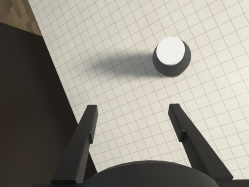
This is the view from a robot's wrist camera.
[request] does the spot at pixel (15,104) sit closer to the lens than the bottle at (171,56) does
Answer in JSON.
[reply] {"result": false}
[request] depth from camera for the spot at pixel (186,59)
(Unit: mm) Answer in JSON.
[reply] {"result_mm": 201}
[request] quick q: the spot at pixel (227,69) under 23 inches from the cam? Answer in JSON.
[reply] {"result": true}
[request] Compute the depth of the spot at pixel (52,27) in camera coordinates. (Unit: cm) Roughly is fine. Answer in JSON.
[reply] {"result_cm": 41}
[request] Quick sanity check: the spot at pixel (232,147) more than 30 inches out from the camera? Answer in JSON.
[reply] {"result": false}
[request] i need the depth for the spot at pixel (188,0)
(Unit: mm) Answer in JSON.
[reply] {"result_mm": 311}
